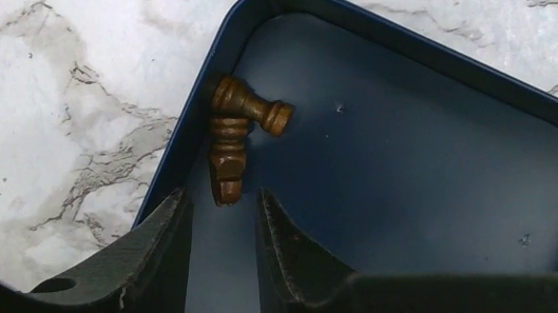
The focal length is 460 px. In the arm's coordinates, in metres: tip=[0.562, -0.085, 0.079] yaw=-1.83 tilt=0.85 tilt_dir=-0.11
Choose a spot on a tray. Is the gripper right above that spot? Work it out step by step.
Tray: at (437, 169)
Spot straight below the gripper: (242, 182)
Error right in the image ~ 0.080 m
Error up in the image ~ 0.006 m
Image right, in the arm's axes = (cos(yaw), sin(yaw)) = (cos(-1.83), sin(-1.83)) = (-0.256, -0.967)
Image up, in the arm's axes = (-sin(yaw), cos(yaw)) = (0.967, -0.256)
Move = error right * image right + error up * image up = 0.080 * (-0.256, -0.967) + 0.006 * (0.967, -0.256) = (-0.015, -0.079) m
New position = tip + move = (0.562, -0.085) + (-0.015, -0.079) = (0.547, -0.164) m
Distance to move = sqrt((-0.015)**2 + (-0.079)**2) = 0.080 m
Lined up (within 0.02 m)? 0.080 >= 0.02, so no
